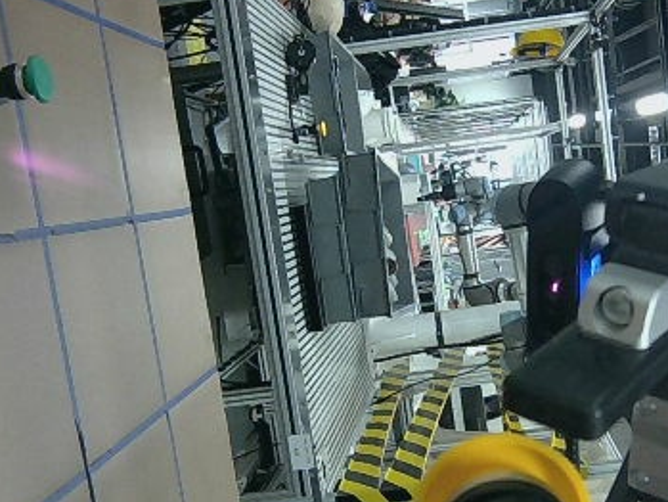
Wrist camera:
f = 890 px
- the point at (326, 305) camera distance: 214.5 cm.
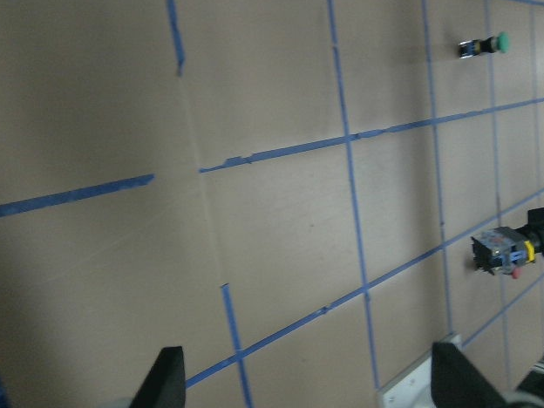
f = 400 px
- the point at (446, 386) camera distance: 13.1 cm.
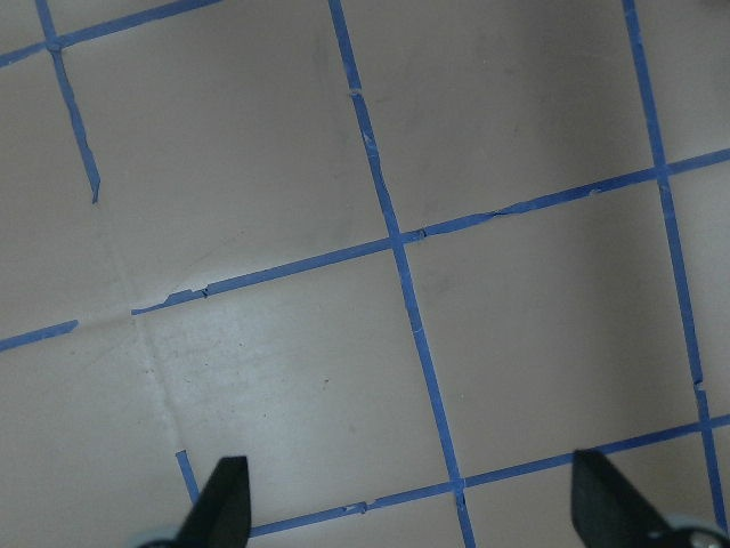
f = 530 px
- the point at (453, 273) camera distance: 47.6 cm.
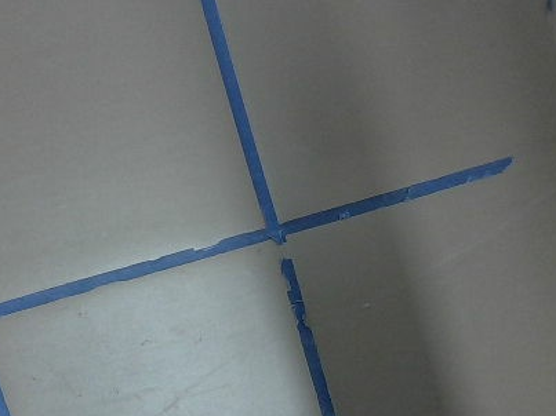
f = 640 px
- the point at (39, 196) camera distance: 46.9 cm.
